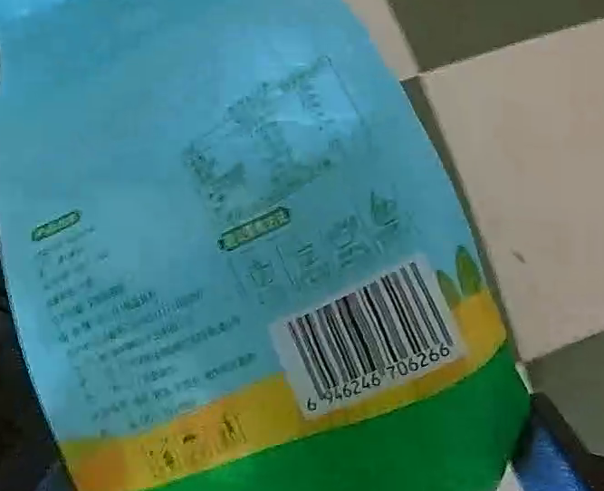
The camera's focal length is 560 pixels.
How far away does the point at (113, 436) sit from the point where this was shot? A rough figure will do. Write numbers in words.
Answer:
Nine centimetres.
How far apart, point to point, are the point at (580, 481) and the point at (34, 296)? A rough figure will do. Write numbers in words.
Answer:
Ten centimetres.
So how much further back is the point at (194, 114) than the point at (580, 481), then? A rough figure will do. Write numbers in words.
Answer:
Three centimetres.
Can you measure the point at (98, 177) to the point at (473, 24)? A rough figure will do. Write numbers in words.
Answer:
Ten centimetres.
Which object has the greater depth, the point at (488, 110) or the point at (98, 177)?
Answer:
The point at (488, 110).
Work out how far the point at (34, 296) is from the camera's viewpoint. A rough figure will do. Write numbers in words.
Answer:
Ten centimetres.
Camera distance of the point at (473, 24)? A rough figure will do. Write numbers in words.
Answer:
Fourteen centimetres.
